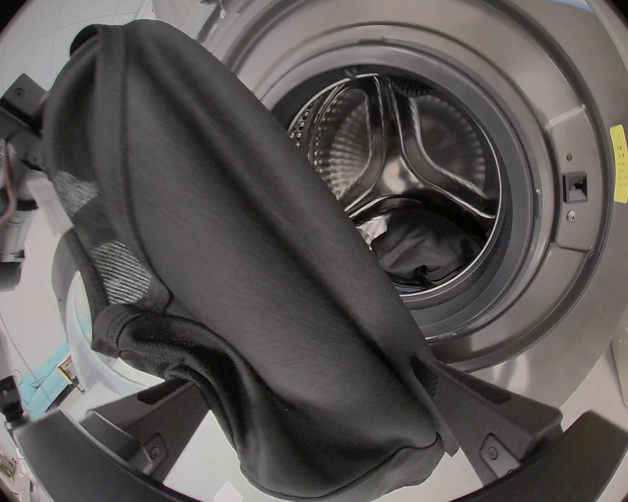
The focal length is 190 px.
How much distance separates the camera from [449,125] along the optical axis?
0.296 meters

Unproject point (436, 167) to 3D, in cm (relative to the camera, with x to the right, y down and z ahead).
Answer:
(24.7, -17.3, 33.5)

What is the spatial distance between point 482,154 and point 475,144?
27mm

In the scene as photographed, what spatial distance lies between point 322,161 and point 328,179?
0.049 meters

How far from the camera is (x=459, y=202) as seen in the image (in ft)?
1.131

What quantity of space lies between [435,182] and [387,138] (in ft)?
0.445

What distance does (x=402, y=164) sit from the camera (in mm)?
364

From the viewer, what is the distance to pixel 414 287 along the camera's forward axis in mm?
292

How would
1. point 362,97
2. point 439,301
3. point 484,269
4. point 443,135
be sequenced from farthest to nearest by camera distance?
point 362,97
point 443,135
point 439,301
point 484,269

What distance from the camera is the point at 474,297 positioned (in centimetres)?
16.3

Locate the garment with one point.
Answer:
[260, 274]

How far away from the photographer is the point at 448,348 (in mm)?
189

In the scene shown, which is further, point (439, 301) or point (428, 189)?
point (428, 189)

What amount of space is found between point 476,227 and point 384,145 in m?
0.269

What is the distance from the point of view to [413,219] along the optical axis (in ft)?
0.999

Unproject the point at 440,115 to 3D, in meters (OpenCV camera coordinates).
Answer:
(0.252, -0.276, 0.297)

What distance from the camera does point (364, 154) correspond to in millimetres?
407

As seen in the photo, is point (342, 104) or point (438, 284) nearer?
point (438, 284)
